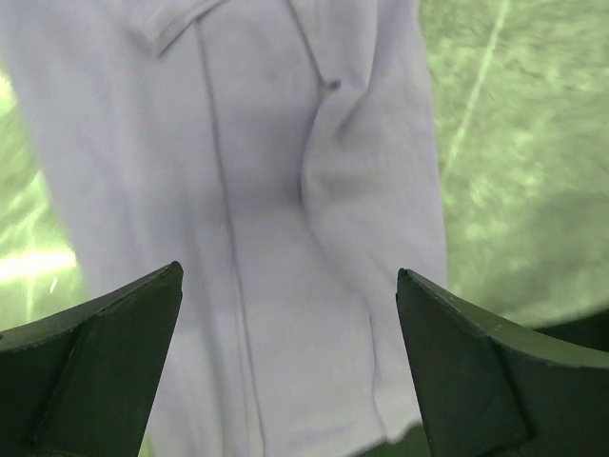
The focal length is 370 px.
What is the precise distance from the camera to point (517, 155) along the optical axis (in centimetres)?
30.6

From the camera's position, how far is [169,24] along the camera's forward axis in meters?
0.186

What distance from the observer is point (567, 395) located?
0.173 ft

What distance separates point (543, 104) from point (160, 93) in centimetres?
29.4

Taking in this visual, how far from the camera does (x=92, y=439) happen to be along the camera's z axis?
0.088 m

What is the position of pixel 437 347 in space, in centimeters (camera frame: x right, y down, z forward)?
(3.7, 3.3, 10.3)

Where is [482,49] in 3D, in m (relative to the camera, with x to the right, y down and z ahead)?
(0.130, -0.131, 0.267)

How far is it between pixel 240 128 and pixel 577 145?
303mm

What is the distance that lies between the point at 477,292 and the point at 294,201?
200mm

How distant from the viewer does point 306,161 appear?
23.4 centimetres

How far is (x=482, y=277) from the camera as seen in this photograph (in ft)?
1.086

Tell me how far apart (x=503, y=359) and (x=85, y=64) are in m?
0.219

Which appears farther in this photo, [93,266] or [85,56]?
[93,266]

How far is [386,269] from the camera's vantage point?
285 millimetres

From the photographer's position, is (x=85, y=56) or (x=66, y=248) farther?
(x=66, y=248)

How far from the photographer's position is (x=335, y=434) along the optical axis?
32.1cm

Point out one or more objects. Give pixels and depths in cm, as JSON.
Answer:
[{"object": "cloth", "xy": [285, 190], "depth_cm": 24.1}]

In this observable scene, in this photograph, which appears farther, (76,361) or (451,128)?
(451,128)
